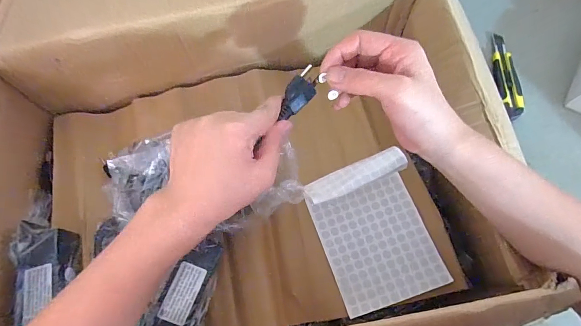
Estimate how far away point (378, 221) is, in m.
0.364
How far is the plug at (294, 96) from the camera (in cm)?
32.5
